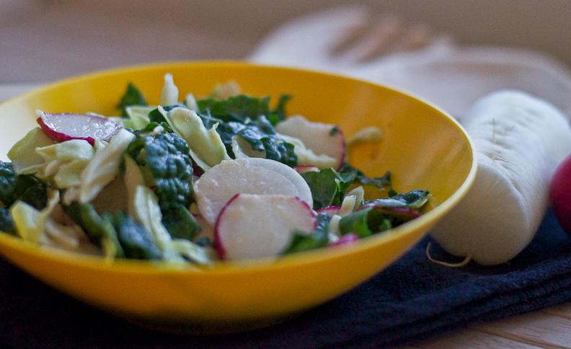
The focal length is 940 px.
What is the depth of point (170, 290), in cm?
28.2
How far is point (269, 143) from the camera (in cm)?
38.2
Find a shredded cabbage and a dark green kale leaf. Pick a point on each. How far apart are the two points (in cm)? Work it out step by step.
Shredded cabbage: at (104, 166), depth ≈ 33.2 cm
Dark green kale leaf: at (259, 139), depth ≈ 38.0 cm
Offset across the image ≈ 5.4 cm
Depth offset = 38.0 − 33.2 = 4.8 cm
Straight-line distance = √(offset across the image² + depth offset²) = √(5.4² + 4.8²) = 7.2 cm
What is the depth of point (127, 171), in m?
0.334
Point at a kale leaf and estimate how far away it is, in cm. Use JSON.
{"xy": [165, 166], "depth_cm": 33.3}
